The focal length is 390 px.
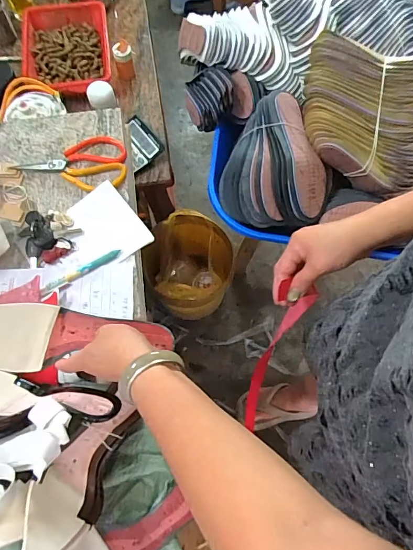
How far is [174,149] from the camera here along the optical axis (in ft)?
5.43

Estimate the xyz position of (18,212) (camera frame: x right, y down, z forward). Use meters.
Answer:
(-0.305, -0.102, 0.636)

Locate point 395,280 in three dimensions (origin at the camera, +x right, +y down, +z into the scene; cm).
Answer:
(14.0, 0.4, 29.0)

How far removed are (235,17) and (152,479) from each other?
924 mm

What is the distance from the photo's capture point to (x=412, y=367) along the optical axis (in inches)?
8.13

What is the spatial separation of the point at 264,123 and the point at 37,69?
71.1cm

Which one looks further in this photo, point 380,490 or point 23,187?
point 23,187

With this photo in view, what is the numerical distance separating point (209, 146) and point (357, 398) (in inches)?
55.88

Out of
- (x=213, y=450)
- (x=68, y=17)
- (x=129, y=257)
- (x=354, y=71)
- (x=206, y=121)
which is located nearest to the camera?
(x=213, y=450)

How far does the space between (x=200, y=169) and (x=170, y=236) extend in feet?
1.50

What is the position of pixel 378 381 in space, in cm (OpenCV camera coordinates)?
(12.2, 7.5, 27.7)

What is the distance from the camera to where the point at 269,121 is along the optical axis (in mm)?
731

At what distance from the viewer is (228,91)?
2.706 feet

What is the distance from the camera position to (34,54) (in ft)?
3.50

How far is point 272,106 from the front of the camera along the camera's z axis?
0.72 meters

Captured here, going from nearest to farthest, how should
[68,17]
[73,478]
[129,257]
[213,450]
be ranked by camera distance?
1. [213,450]
2. [73,478]
3. [129,257]
4. [68,17]

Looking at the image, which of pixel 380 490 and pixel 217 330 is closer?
pixel 380 490

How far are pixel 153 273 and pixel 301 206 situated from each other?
26.98 inches

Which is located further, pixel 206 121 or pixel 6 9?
pixel 6 9

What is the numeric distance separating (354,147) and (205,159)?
0.95 m

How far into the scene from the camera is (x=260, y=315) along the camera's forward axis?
1364 millimetres

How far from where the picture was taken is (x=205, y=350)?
130.1 centimetres

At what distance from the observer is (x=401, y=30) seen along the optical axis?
2.511 ft
